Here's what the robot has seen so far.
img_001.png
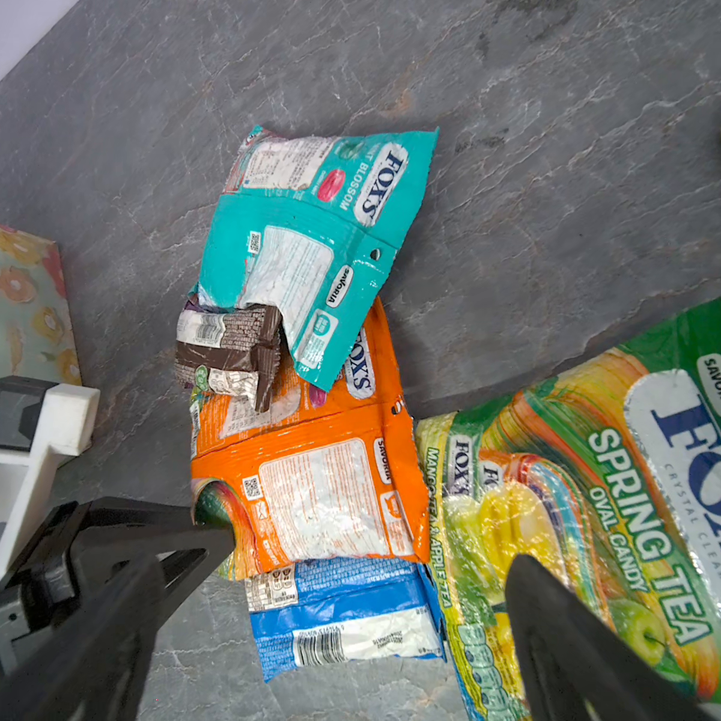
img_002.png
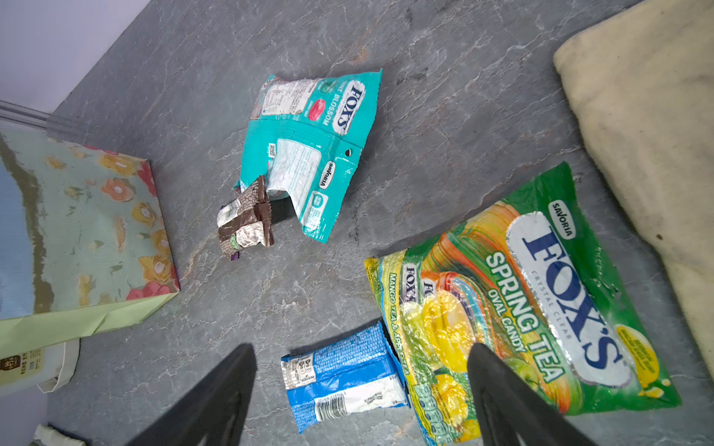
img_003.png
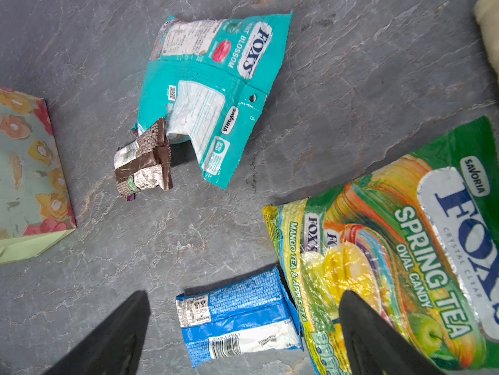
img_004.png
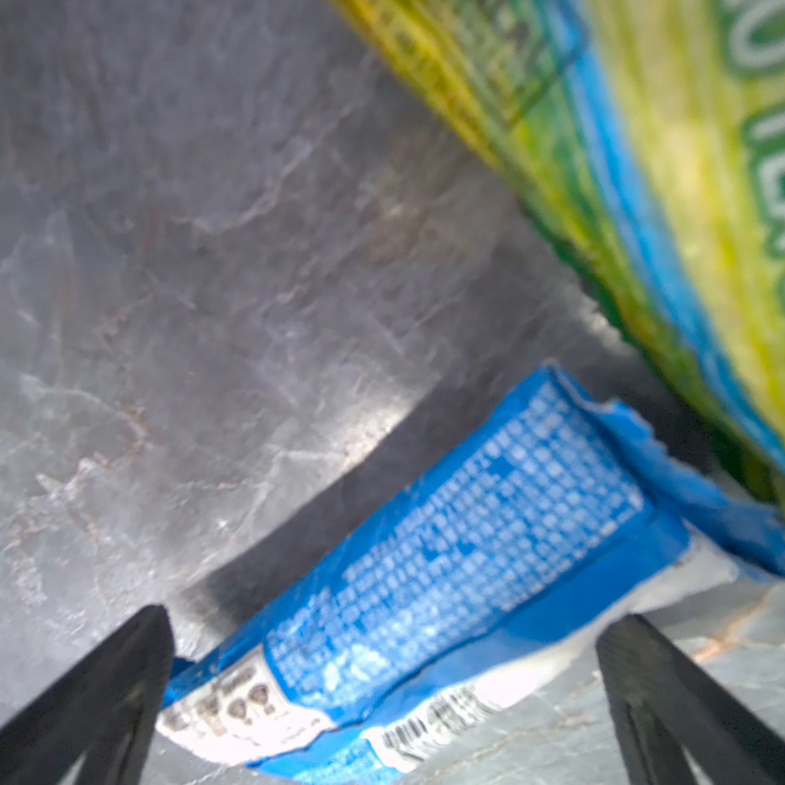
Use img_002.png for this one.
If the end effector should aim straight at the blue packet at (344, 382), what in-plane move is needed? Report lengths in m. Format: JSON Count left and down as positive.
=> {"left_m": 0.012, "down_m": 0.124}
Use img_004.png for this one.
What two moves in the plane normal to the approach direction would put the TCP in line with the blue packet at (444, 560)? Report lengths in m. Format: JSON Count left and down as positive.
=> {"left_m": -0.010, "down_m": -0.031}
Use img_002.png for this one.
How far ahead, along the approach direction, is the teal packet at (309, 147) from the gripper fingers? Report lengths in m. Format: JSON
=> {"estimate_m": 0.135}
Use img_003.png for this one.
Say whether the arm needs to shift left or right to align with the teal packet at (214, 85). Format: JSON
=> {"estimate": "left"}
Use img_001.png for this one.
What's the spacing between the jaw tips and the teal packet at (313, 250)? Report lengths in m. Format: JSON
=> {"estimate_m": 0.147}
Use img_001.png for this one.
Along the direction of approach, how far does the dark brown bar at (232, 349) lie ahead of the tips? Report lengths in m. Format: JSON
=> {"estimate_m": 0.145}
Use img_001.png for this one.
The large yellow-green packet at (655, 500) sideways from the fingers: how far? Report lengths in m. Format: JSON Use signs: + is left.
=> {"left_m": -0.121}
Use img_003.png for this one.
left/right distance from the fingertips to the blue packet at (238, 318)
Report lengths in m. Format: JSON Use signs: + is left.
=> {"left_m": 0.002}
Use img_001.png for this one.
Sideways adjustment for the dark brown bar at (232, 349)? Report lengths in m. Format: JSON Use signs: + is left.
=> {"left_m": 0.055}
